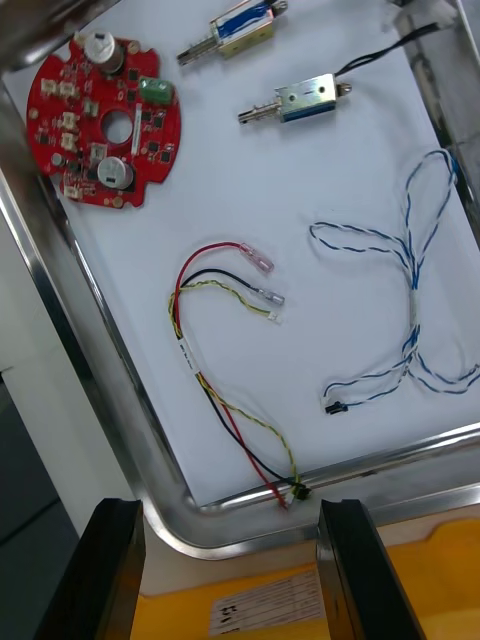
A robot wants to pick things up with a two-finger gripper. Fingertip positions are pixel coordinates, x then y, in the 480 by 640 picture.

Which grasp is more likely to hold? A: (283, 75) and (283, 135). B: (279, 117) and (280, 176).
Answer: A

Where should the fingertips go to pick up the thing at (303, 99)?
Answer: [[287, 69], [294, 141]]

